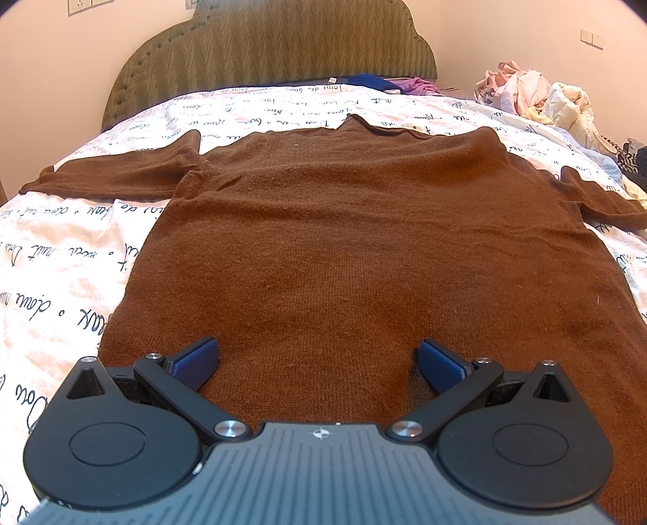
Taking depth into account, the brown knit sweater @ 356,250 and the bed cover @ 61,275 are twenty-two centimetres apart.
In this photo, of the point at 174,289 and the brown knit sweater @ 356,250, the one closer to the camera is the point at 174,289.
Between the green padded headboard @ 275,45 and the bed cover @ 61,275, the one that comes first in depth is the bed cover.
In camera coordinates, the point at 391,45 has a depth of one hundred thirty-five centimetres.
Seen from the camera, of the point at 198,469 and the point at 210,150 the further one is the point at 210,150.
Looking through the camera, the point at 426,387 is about twelve centimetres away.
